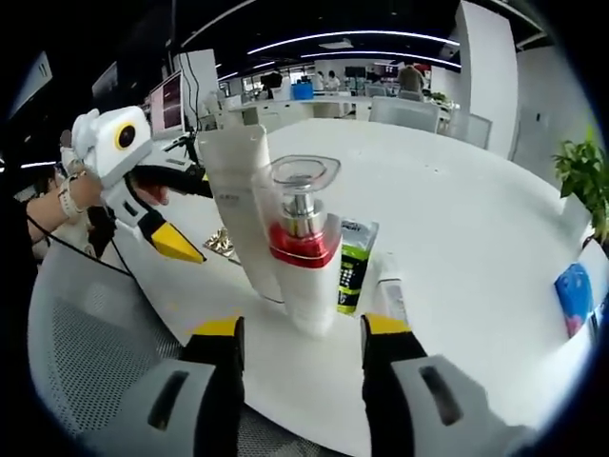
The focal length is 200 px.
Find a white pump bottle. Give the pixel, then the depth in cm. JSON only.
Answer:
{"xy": [304, 243], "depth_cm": 10.3}

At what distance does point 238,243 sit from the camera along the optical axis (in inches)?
5.82

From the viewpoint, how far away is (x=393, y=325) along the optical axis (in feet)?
0.27

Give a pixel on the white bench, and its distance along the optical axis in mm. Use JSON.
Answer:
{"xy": [457, 209], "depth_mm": 307}

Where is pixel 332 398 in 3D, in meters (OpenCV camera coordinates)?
(0.027, 0.152, 0.129)

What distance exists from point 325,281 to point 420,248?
204mm

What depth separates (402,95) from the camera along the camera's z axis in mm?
2717

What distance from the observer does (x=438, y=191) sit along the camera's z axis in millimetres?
359

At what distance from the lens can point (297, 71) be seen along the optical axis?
449.7cm

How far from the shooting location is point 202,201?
422mm

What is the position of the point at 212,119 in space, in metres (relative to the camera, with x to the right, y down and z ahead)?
(-1.799, -2.182, 3.314)

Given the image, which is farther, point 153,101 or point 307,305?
point 153,101

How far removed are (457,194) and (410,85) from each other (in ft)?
12.48

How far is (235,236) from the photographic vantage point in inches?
5.68

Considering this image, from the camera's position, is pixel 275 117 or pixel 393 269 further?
pixel 275 117

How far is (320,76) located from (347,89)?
811mm

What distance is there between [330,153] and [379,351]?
1.847 feet

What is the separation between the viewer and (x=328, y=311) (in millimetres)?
150

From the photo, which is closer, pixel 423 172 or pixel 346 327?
pixel 346 327
